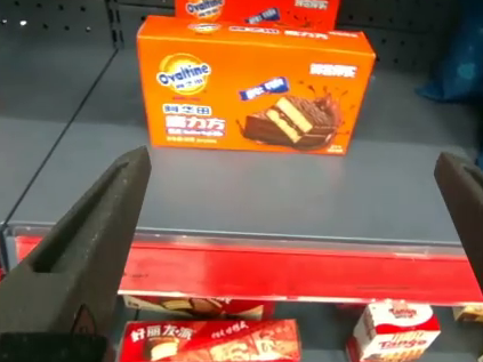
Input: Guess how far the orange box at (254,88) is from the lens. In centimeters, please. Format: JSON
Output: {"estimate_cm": 29.3}
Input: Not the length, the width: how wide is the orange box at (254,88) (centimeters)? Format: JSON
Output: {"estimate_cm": 10.4}
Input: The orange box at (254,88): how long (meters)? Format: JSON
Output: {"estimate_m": 0.173}
